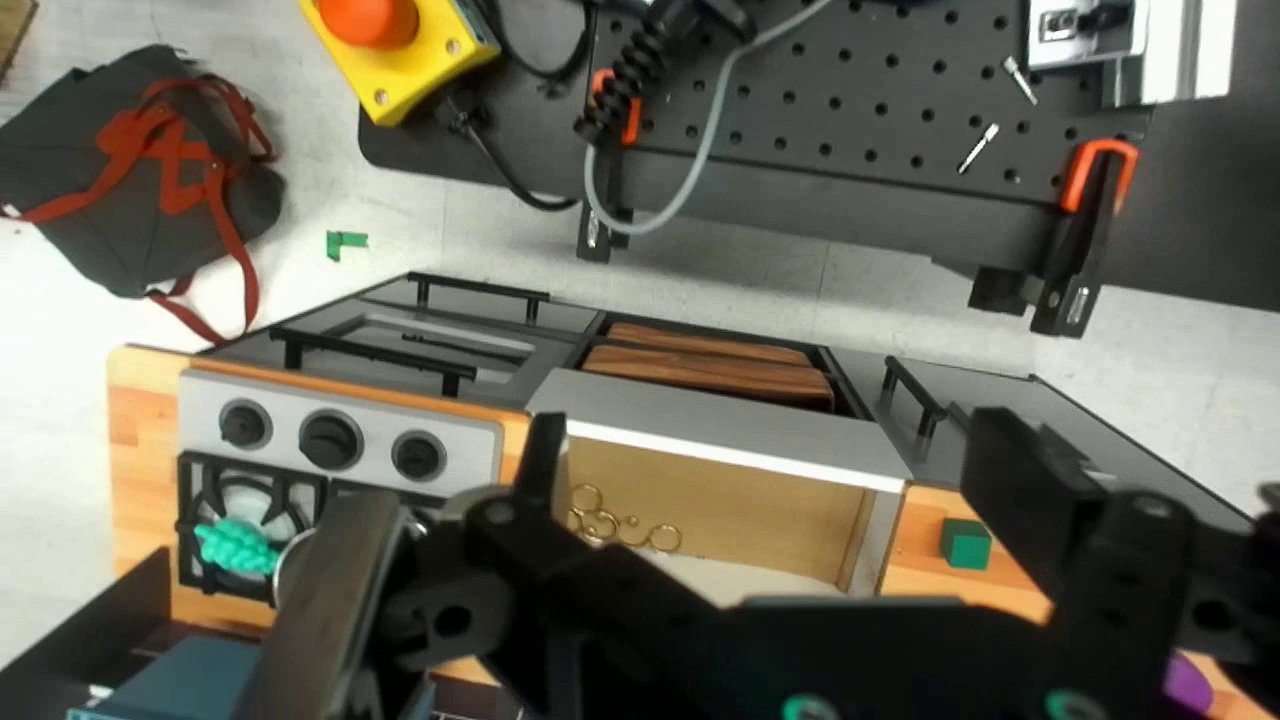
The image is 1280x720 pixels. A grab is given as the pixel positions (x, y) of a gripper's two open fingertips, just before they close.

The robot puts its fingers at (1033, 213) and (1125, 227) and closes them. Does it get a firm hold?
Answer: Yes

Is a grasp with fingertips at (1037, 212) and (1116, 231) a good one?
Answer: Yes

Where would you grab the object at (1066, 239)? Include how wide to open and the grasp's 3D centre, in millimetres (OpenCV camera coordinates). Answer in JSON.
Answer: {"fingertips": [[1030, 222], [1122, 251]], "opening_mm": 56, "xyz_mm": [252, -72, 425]}

